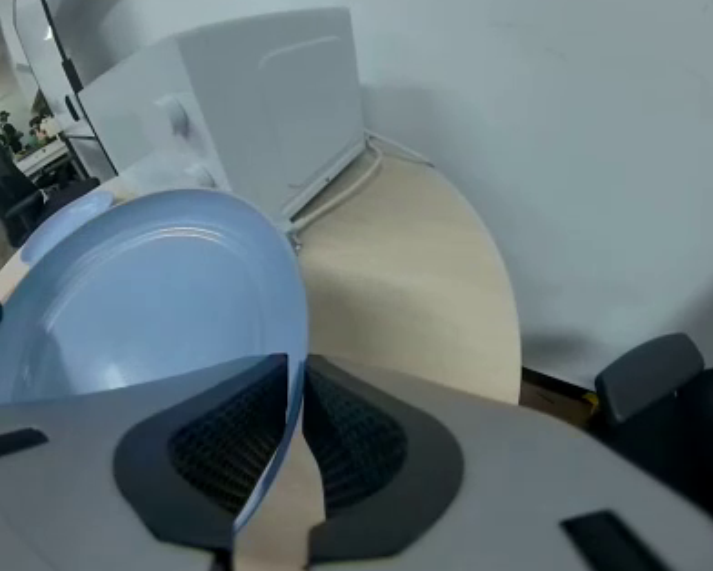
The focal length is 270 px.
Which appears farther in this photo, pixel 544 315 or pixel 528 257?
pixel 544 315

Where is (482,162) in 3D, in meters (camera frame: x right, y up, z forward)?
(0.260, 0.231, 0.504)

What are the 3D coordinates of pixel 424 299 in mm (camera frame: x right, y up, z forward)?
(66, -14, 276)

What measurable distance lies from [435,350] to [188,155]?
311 millimetres

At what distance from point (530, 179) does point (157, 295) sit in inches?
23.98

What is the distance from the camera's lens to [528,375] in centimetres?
86.3

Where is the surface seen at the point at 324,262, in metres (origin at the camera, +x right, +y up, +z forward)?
(-0.036, 0.025, 0.313)

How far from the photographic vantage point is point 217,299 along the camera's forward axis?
0.146m

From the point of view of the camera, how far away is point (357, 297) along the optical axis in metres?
0.282

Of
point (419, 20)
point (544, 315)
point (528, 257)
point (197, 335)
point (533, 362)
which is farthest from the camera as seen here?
point (533, 362)

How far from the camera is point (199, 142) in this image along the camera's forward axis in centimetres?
21.1

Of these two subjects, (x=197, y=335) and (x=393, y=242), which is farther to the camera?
(x=393, y=242)

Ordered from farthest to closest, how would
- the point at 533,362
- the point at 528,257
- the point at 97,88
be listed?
the point at 533,362
the point at 528,257
the point at 97,88

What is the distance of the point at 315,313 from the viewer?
0.896 ft

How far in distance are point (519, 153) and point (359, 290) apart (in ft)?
1.397

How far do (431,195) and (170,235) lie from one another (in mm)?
343

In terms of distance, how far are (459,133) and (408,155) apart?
0.412ft

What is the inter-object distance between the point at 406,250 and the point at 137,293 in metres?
0.269

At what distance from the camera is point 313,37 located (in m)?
0.251

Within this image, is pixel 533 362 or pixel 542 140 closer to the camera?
pixel 542 140

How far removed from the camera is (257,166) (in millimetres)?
262

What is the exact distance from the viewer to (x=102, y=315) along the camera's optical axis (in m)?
0.148

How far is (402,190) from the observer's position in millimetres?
399
